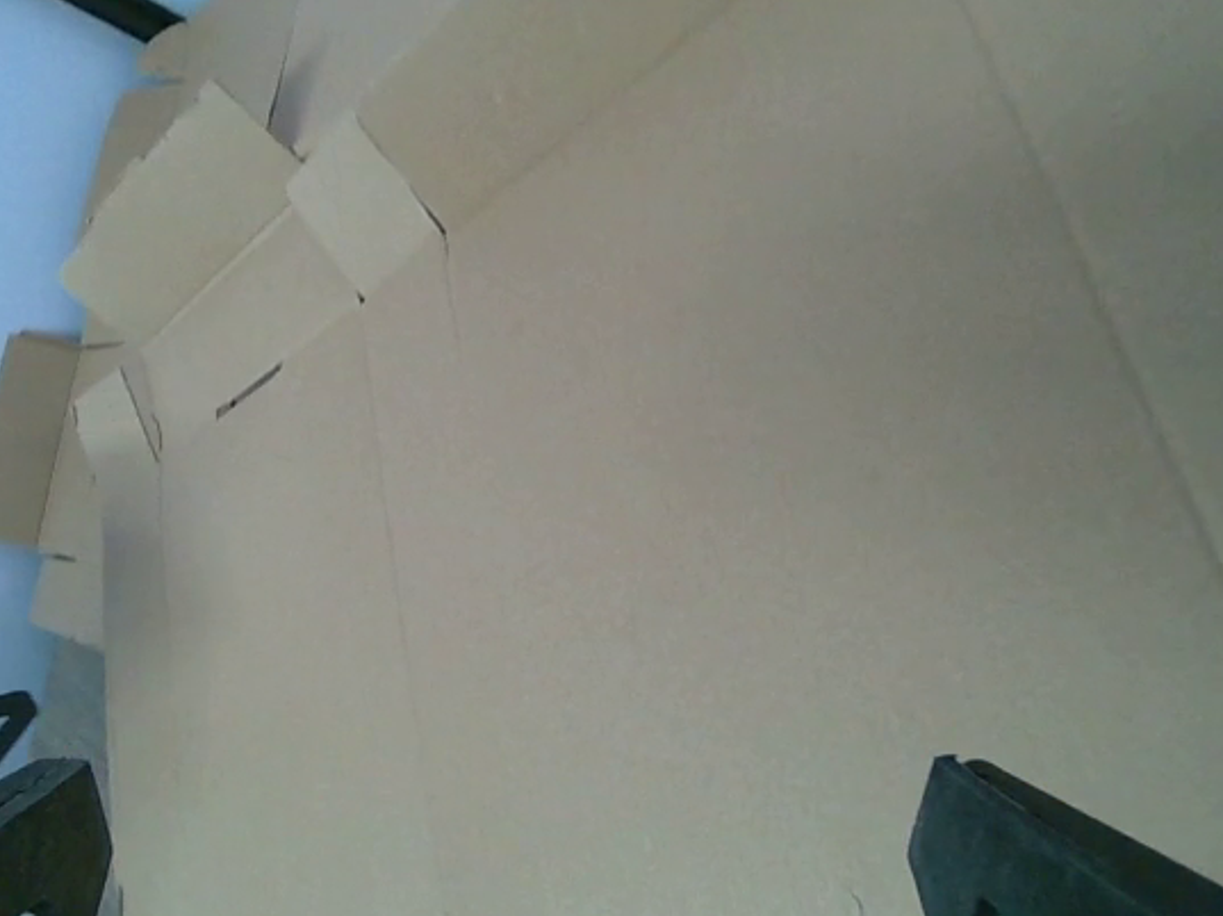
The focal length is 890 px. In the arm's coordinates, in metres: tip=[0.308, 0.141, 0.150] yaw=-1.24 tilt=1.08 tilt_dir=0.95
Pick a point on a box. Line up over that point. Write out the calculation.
Box: at (684, 511)
Where the gripper would land: (1018, 820)
Error right in the picture ≈ -0.076 m
Error up in the picture ≈ 0.087 m
Picture right, in the arm's axes = (cos(yaw), sin(yaw)) = (cos(-1.24), sin(-1.24)) = (0.325, -0.946)
Picture up, in the arm's axes = (-sin(yaw), cos(yaw)) = (0.946, 0.325)
Move = error right × picture right + error up × picture up = -0.076 × (0.325, -0.946) + 0.087 × (0.946, 0.325) = (0.058, 0.100) m
Goal = tip + move = (0.308, 0.141) + (0.058, 0.100) = (0.366, 0.241) m
Length of the move = √(0.058² + 0.100²) = 0.116 m
Lined up already (within 0.02 m)? 0.116 ≥ 0.02, so no
